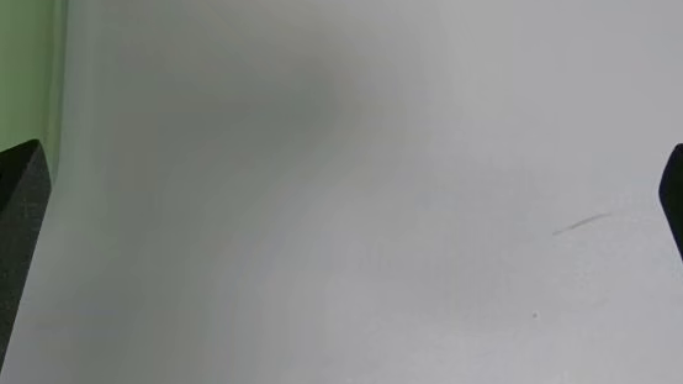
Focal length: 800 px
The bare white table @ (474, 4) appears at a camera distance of 30.8 cm.
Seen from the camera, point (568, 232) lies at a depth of 30.6 cm.
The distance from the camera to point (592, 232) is 30.7 cm.
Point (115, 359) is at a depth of 30.2 cm.
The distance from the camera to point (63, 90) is 30.3 cm.
